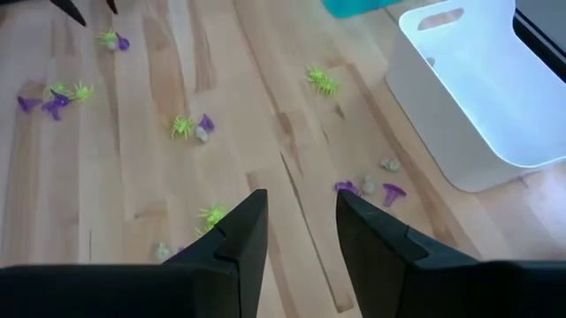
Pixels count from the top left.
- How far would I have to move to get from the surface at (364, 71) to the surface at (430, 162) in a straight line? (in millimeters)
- Approx. 142 millimetres
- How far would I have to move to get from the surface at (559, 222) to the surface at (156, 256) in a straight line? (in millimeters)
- Approx. 391 millimetres
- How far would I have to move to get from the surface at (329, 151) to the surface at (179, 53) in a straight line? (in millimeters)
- Approx. 250 millimetres
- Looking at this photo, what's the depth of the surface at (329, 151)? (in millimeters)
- Approx. 320 millimetres
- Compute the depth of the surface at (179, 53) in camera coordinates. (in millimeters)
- Approx. 396 millimetres
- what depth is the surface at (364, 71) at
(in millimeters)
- Approx. 371 millimetres
